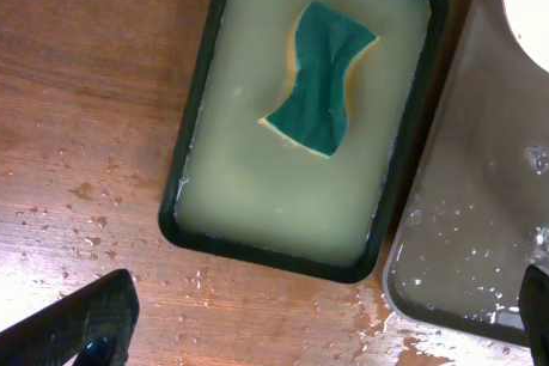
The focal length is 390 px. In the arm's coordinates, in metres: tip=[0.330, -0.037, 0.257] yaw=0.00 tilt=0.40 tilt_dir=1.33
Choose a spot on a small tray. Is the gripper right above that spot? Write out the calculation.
Small tray: at (299, 263)
Going straight down, the gripper lands at: (301, 167)
Error right in the image ≈ -0.002 m
Error up in the image ≈ -0.092 m
Image right, in the arm's axes = (cos(yaw), sin(yaw)) = (cos(0.00), sin(0.00)) = (1.000, 0.000)
Image up, in the arm's axes = (-sin(yaw), cos(yaw)) = (0.000, 1.000)
Move = error right × image right + error up × image up = -0.002 × (1.000, 0.000) + (-0.092) × (0.000, 1.000) = (-0.002, -0.092) m
New position = tip + move = (0.330, -0.037) + (-0.002, -0.092) = (0.328, -0.129) m
Length of the move = √((-0.002)² + (-0.092)²) = 0.092 m
Lined up (within 0.02 m)? 0.092 ≥ 0.02, so no
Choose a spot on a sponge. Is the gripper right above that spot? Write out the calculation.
Sponge: at (331, 41)
Going straight down, the gripper lands at: (301, 167)
Error right in the image ≈ 0.024 m
Error up in the image ≈ 0.111 m
Image right, in the arm's axes = (cos(yaw), sin(yaw)) = (cos(0.00), sin(0.00)) = (1.000, 0.000)
Image up, in the arm's axes = (-sin(yaw), cos(yaw)) = (0.000, 1.000)
Move = error right × image right + error up × image up = 0.024 × (1.000, 0.000) + 0.111 × (0.000, 1.000) = (0.024, 0.111) m
New position = tip + move = (0.330, -0.037) + (0.024, 0.111) = (0.354, 0.074) m
Length of the move = √(0.024² + 0.111²) = 0.114 m
Lined up (within 0.02 m)? 0.114 ≥ 0.02, so no
